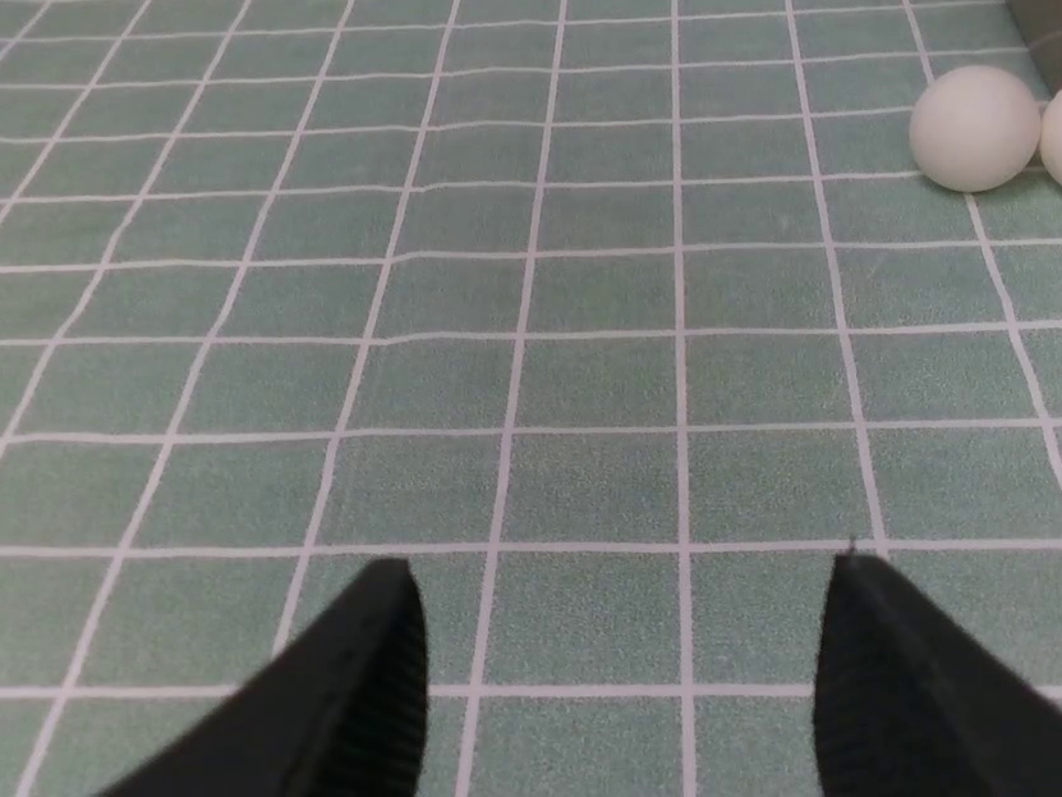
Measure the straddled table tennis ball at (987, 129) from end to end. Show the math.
Actual span ≈ 3.9 cm
Edge pixels: (910, 129), (1039, 129)
Span in the image = 1039 - 910 = 129 px
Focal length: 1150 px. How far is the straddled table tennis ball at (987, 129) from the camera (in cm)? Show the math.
Distance from the camera = focal length · actual span / span in the image = 1150 · 3.9 / 129 = 34.8 cm
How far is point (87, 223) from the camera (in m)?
0.404
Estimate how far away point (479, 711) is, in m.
0.257
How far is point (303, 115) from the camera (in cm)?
44.8
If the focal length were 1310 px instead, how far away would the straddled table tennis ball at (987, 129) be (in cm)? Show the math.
Distance from the camera = focal length · actual span / span in the image = 1310 · 3.9 / 129 = 39.6 cm
